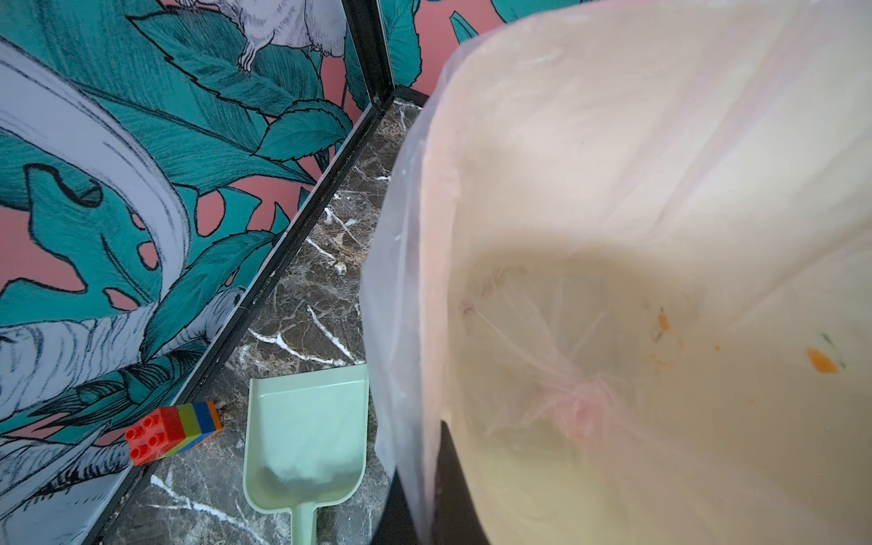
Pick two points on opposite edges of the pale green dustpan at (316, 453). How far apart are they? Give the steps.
Real size ≈ 12.1 cm
Opposite edges: (245, 450), (365, 456)
Size in pixels = √((365 - 245)² + (456 - 450)²) = 120 px
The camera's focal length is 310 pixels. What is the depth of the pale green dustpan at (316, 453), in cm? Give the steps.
Depth = focal length × real size / size in pixels = 310 × 12.1 / 120 = 31.3 cm
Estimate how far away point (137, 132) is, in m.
0.24
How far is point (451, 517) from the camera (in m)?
0.06
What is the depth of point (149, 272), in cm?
29.1
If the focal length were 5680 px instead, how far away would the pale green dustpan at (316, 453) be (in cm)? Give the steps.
Depth = focal length × real size / size in pixels = 5680 × 12.1 / 120 = 572.7 cm
